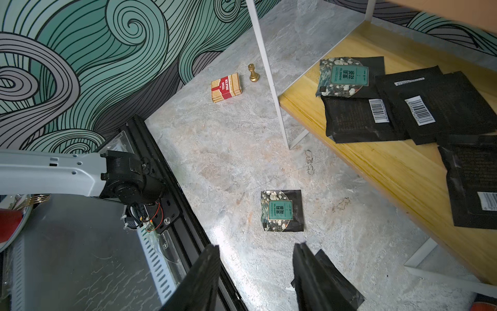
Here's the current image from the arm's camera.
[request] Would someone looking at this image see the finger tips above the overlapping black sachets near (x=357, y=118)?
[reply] No.
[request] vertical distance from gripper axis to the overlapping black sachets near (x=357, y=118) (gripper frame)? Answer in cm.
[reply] For the arm to point straight at the overlapping black sachets near (x=357, y=118), its up/down shift in the gripper's own frame is 2.5 cm up.
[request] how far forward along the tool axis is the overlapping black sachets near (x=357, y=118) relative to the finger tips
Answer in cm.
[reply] In the gripper's forward direction, the gap from the tips to the overlapping black sachets near (x=357, y=118) measures 15.6 cm.
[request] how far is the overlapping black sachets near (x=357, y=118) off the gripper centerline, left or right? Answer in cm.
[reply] The off-center distance of the overlapping black sachets near (x=357, y=118) from the gripper centerline is 13.1 cm right.
